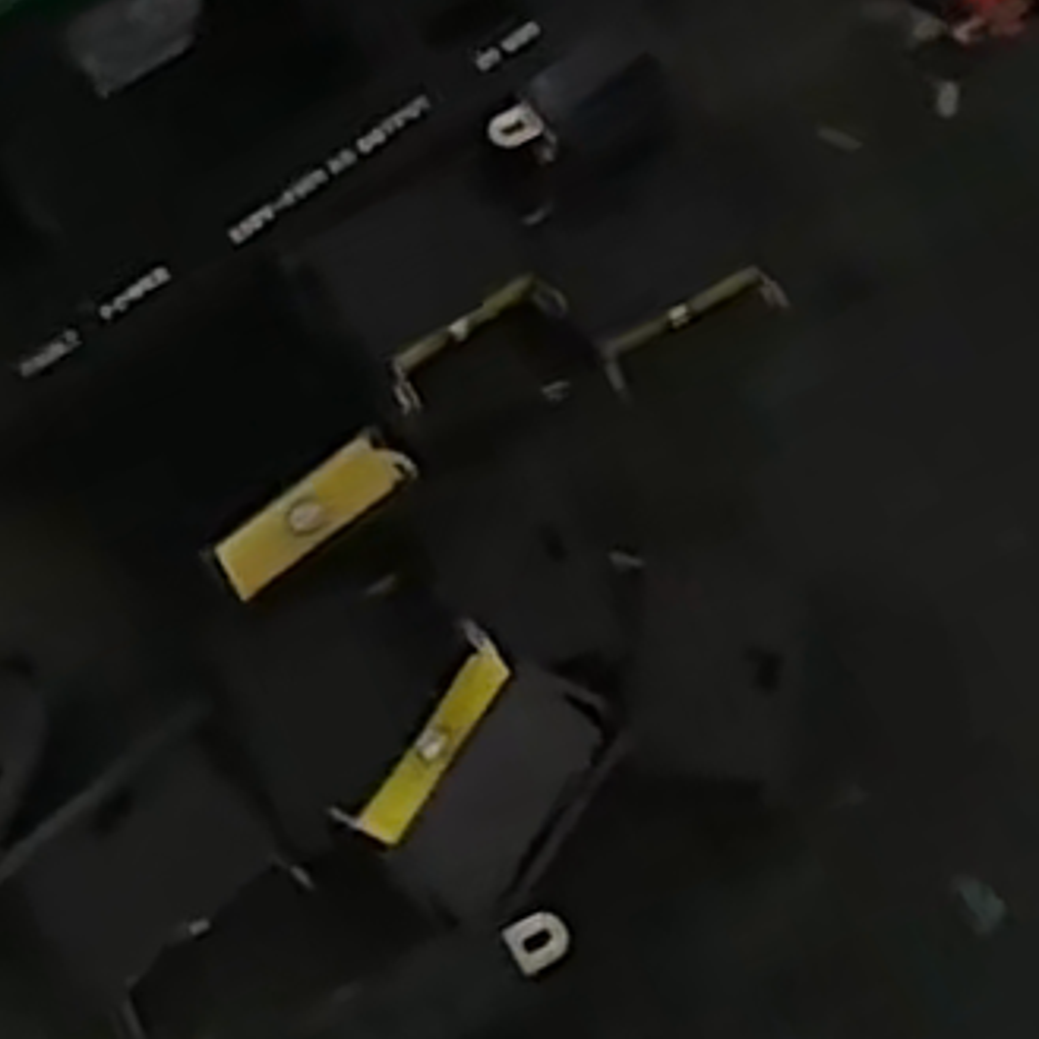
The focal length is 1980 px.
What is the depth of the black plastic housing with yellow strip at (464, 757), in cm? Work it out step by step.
Opposite edges: (554, 671), (407, 896)
Physical size ≈ 3.5 cm
Size in the image = √((554 - 407)² + (896 - 671)²) = 269 px
Distance = focal length × physical size / size in the image = 1980 × 3.5 / 269 = 25.8 cm
